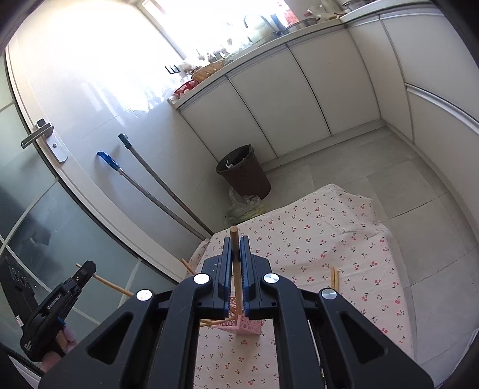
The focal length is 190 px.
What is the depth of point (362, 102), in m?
0.818
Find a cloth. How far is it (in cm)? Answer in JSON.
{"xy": [331, 227], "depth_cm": 41.9}
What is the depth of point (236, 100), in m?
0.992
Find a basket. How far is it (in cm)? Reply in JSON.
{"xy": [205, 72], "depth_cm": 97.2}
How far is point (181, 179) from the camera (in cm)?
94.6
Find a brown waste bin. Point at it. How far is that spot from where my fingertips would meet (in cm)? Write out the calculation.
Where the fingertips would meet: at (237, 248), depth: about 12.9 cm
Brown waste bin: at (247, 177), depth: about 103.2 cm
Ahead = object depth - fingertip depth = 103.2 - 12.9 = 90.3 cm
Right of the fingertips: about 5.9 cm
Down from the fingertips: about -14.9 cm
Distance = sqrt(ahead^2 + right^2 + down^2) = sqrt(90.3^2 + 5.9^2 + (-14.9)^2) = 91.7 cm
